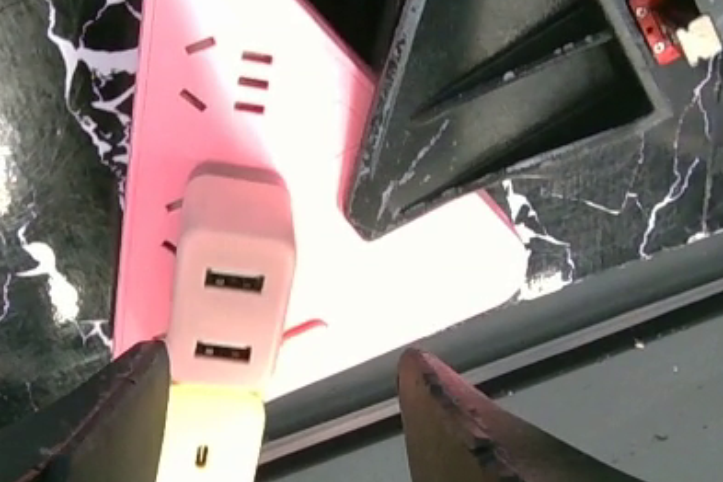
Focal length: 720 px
To centre the plug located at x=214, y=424 by trimming the frame, which side should I trim, right or left?
(A) right
(B) left

(A) right

From the viewpoint of someone looking back toward the camera, is the plug on their right or left?
(A) left
(B) right

(B) right

